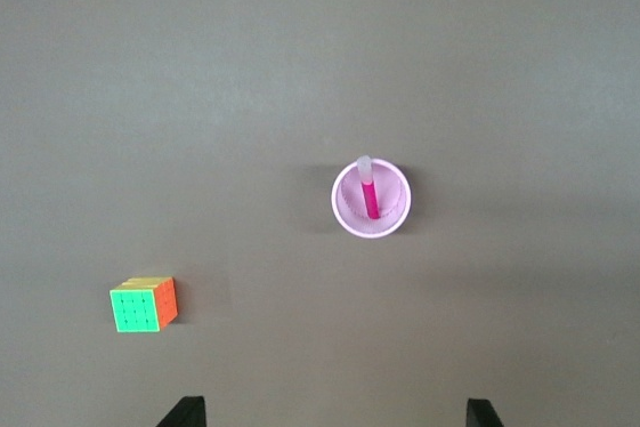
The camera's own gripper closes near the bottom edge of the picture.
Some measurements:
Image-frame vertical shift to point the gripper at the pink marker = up
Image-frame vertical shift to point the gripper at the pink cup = up
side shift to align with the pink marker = right: 1.1 centimetres
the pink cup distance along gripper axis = 37.8 centimetres
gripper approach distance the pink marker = 33.0 centimetres
